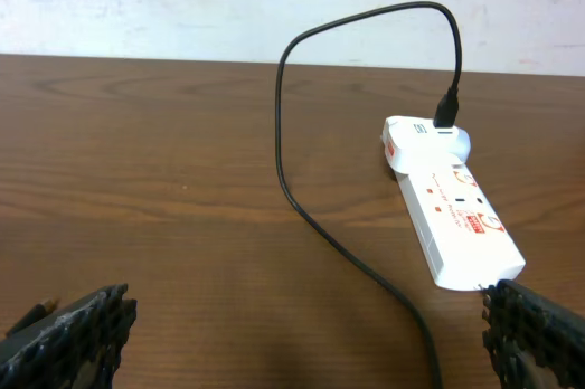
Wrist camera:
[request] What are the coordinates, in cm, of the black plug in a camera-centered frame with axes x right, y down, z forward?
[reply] (12.4, -6.1, 30.7)
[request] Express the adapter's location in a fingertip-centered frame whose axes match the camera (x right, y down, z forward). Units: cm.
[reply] (11.5, 1.2, 14.3)
